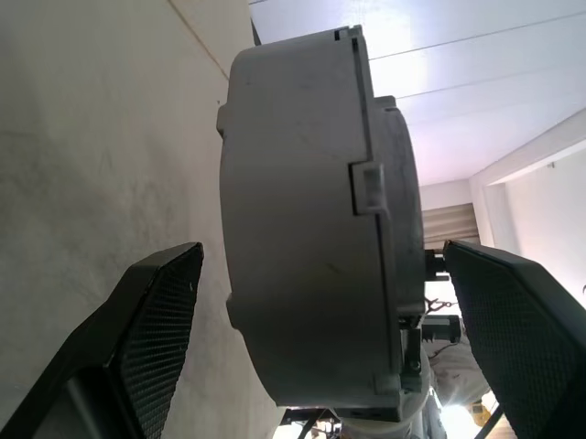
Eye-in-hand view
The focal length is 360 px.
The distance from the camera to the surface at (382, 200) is 2.8 in.
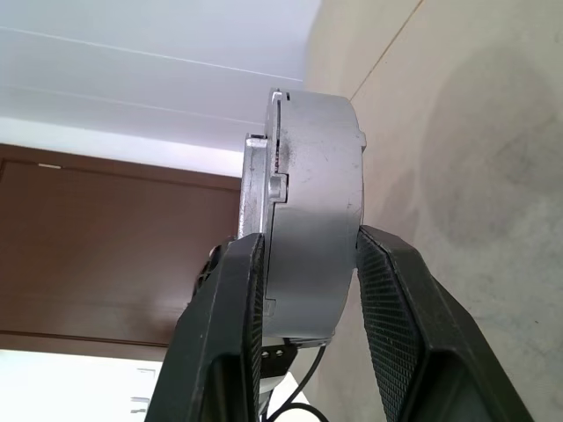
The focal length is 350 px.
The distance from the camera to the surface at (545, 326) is 5.2 in.
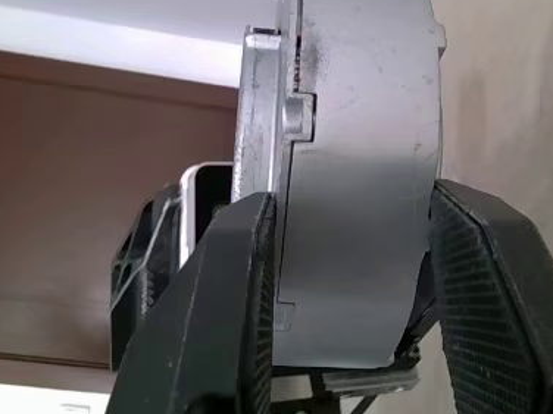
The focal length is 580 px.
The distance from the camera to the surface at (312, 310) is 4.1 in.
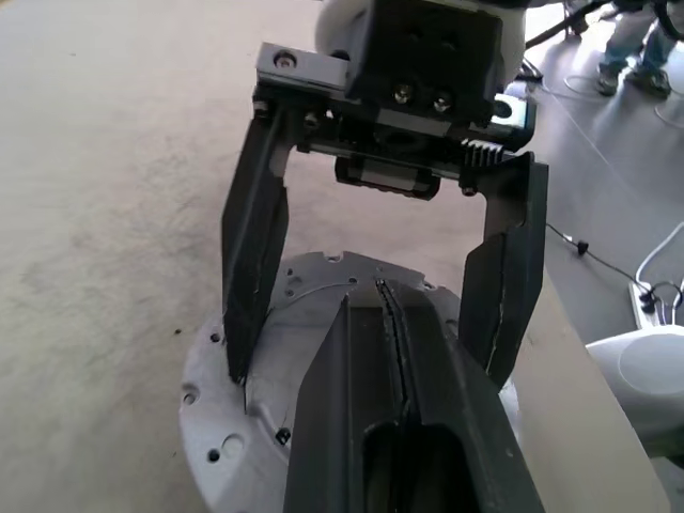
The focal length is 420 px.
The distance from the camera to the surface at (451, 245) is 8.1 in.
